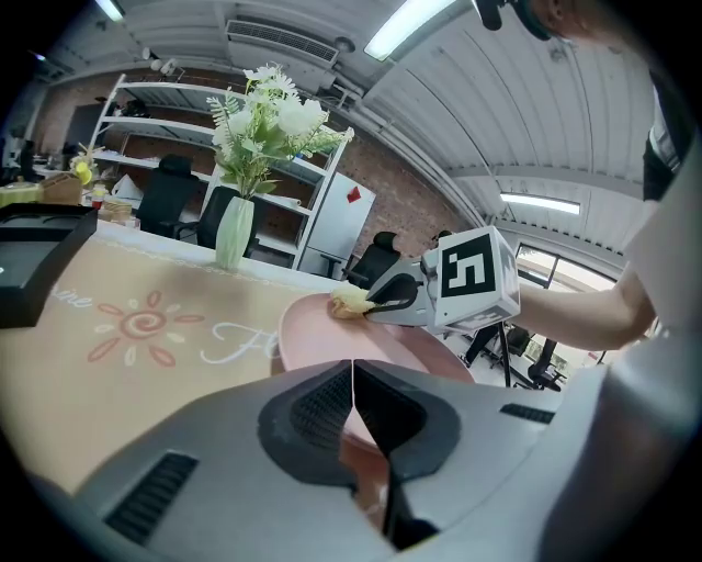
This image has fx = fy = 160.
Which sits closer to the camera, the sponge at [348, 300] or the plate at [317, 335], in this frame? Should be the plate.
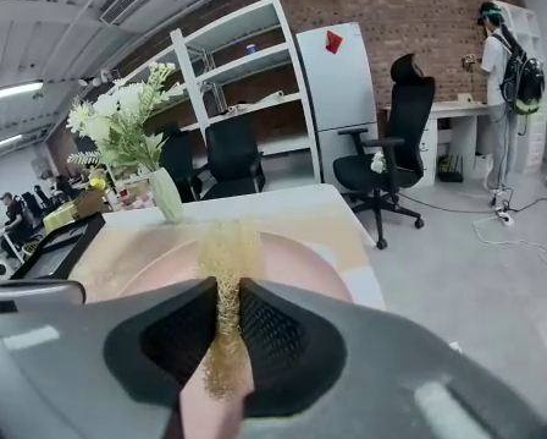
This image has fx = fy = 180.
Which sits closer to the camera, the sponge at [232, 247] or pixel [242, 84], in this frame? Should be the sponge at [232, 247].
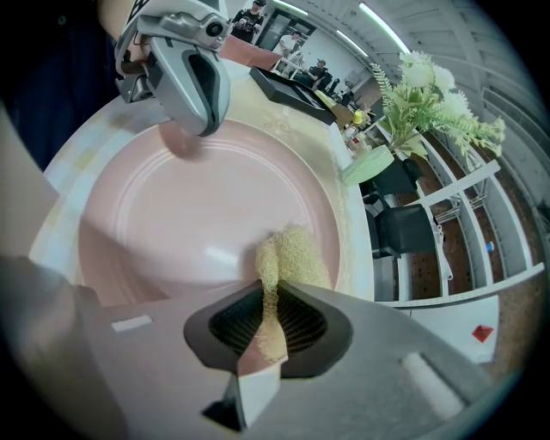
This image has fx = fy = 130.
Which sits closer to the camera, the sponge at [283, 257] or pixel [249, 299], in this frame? Should be pixel [249, 299].
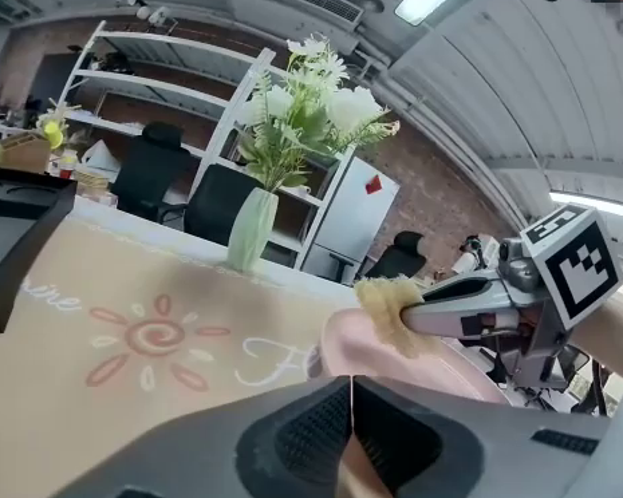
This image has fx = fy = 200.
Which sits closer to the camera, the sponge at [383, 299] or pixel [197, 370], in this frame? Should be pixel [197, 370].
